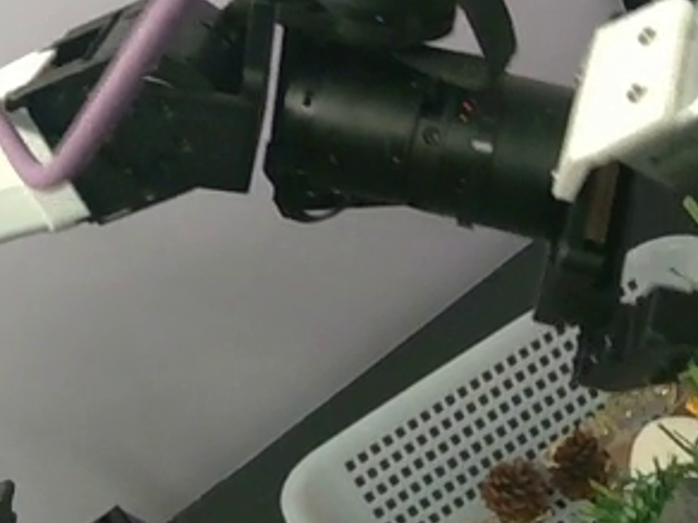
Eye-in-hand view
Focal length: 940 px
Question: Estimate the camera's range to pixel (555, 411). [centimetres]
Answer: It's about 69cm away.

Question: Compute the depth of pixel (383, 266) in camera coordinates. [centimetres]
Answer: It's roughly 93cm from the lens.

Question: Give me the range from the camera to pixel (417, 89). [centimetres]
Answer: Estimated at 32cm.

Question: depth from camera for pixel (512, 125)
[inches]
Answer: Roughly 12in.

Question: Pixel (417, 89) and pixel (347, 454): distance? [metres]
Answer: Just about 0.39m.

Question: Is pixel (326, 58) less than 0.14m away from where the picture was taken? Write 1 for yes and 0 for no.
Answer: 0

